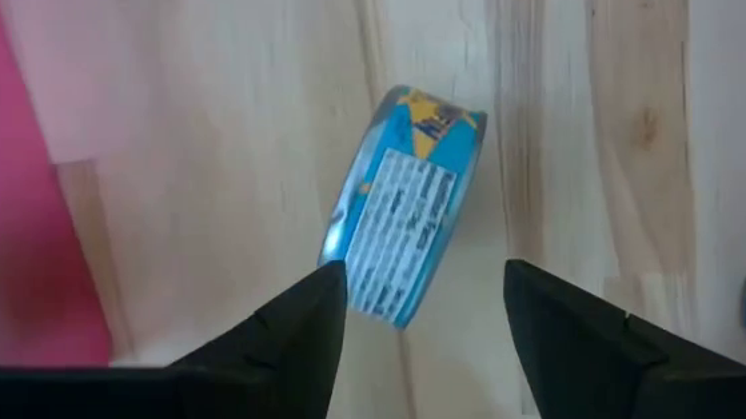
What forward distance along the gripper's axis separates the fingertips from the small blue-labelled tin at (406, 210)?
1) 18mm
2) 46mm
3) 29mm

1)

